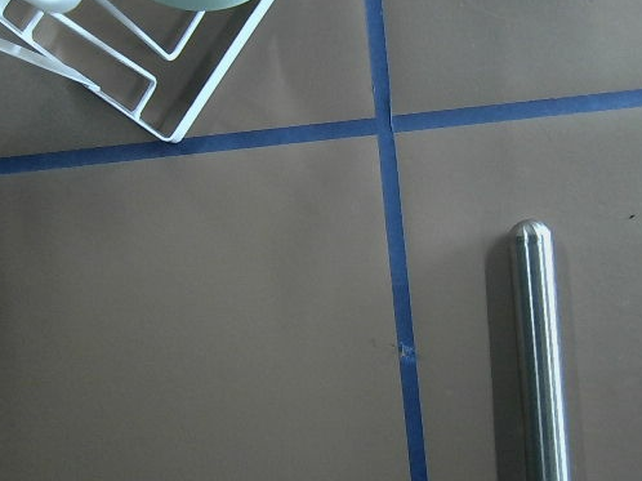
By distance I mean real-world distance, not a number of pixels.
Query: need distance the spot at pixel (552, 348) to the spot at pixel (428, 413)
Result: 82 millimetres
Query: dist the spot at pixel (609, 463) to the spot at pixel (525, 317)?
Result: 106 millimetres
Query: What is the depth value of the spot at pixel (609, 463)?
Result: 348 millimetres
Query: Depth to the spot at pixel (552, 348), please.
Result: 331 millimetres
Query: please estimate depth for the spot at pixel (525, 317)
Result: 335 millimetres
Query: Depth to the spot at pixel (319, 249), please.
Result: 356 millimetres
Query: Along the viewing direction, how far away is the spot at pixel (428, 413)?
Result: 356 millimetres
